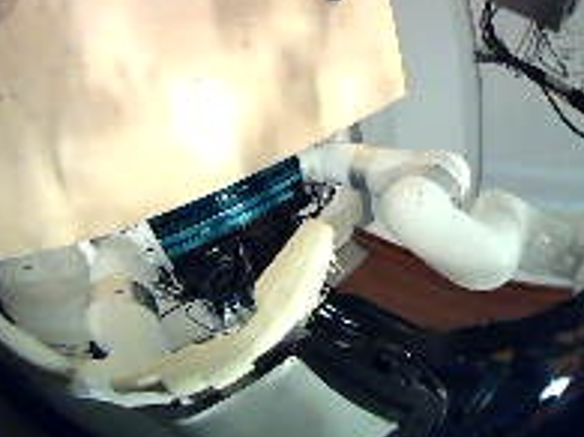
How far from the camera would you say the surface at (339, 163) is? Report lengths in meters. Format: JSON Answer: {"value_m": 0.443}
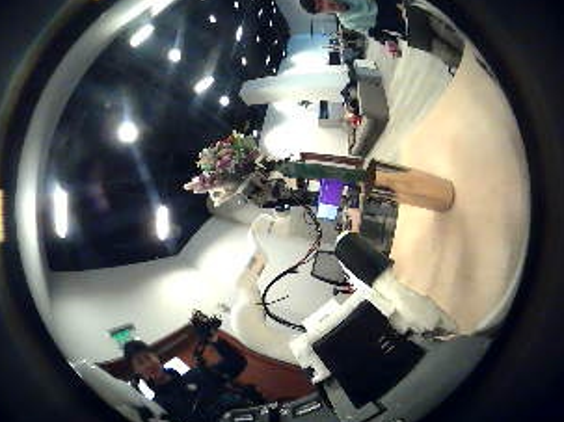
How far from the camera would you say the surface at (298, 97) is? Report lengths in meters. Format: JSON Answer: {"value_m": 2.961}
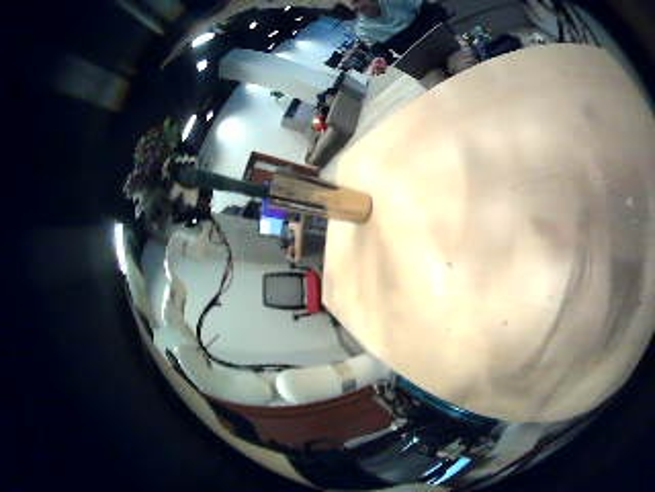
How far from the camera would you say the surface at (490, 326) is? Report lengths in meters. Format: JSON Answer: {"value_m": 0.174}
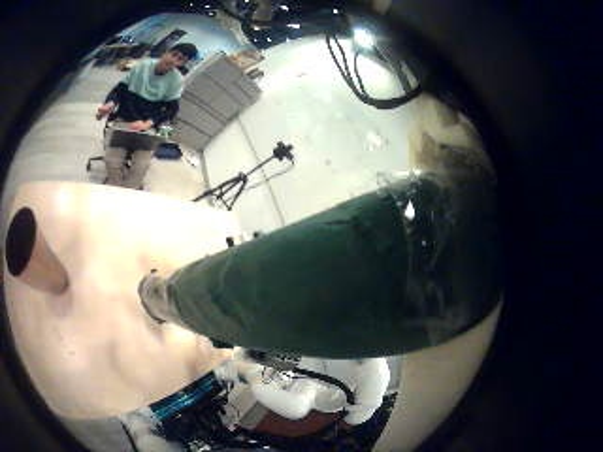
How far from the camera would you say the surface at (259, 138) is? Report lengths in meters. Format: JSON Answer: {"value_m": 1.356}
